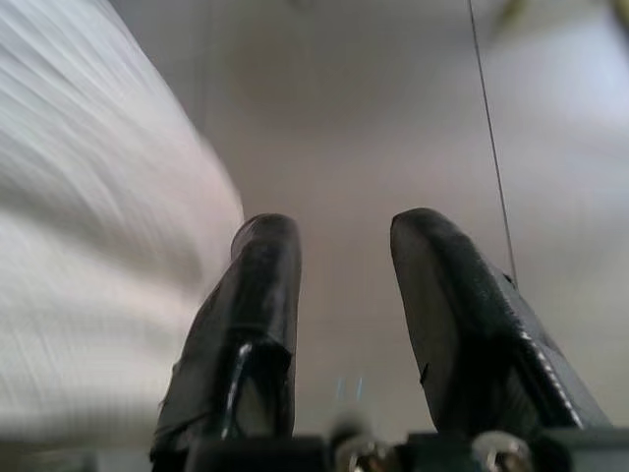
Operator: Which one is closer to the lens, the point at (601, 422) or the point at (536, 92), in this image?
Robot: point at (601, 422)
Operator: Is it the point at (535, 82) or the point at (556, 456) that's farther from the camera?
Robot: point at (535, 82)
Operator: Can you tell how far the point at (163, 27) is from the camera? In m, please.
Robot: 0.989
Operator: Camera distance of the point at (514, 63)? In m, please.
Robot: 0.863
